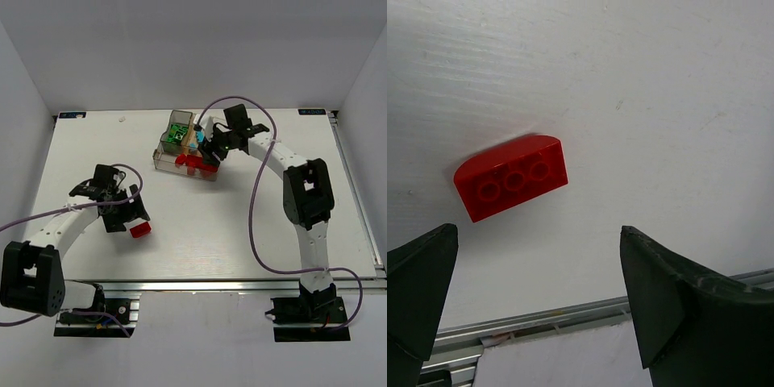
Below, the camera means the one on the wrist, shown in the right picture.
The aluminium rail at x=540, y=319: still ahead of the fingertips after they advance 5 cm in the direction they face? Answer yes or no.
no
